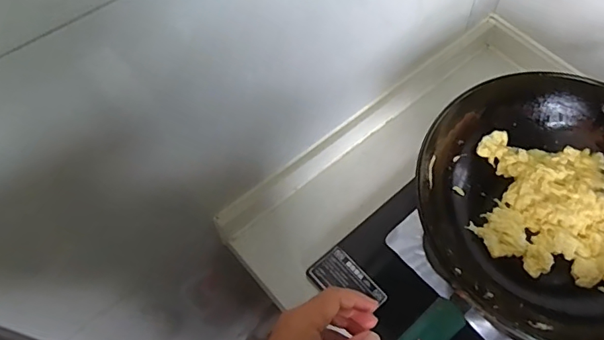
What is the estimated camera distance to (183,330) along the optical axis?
1.289 m

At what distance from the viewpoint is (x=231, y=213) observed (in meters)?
0.743

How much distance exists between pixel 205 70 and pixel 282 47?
10.8 centimetres

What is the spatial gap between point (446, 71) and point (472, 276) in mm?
473

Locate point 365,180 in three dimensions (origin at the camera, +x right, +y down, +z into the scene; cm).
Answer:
(11.1, 1.8, 83.6)

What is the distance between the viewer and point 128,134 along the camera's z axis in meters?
0.488

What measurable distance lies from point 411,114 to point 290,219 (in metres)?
0.312

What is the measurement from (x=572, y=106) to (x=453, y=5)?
25.5 cm

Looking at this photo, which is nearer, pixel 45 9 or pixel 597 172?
pixel 45 9

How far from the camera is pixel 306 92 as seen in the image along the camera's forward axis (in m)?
0.672

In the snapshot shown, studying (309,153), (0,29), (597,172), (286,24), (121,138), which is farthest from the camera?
(309,153)

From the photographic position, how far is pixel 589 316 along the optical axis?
56.5 cm

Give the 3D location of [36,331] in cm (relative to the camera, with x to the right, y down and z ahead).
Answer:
(-31.8, 19.6, 63.3)

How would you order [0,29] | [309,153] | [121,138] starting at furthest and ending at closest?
[309,153]
[121,138]
[0,29]

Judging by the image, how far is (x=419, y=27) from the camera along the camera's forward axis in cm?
74.8

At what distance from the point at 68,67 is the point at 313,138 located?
0.424 metres

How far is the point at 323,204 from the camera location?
0.807 meters

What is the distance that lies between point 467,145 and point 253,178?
31.3 centimetres

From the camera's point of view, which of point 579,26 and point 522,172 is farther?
point 579,26

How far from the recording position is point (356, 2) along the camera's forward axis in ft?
1.955

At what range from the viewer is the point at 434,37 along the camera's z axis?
0.816 m

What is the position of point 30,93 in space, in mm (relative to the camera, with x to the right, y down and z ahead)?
(-205, -58, 397)

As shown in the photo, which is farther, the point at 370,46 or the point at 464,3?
the point at 464,3
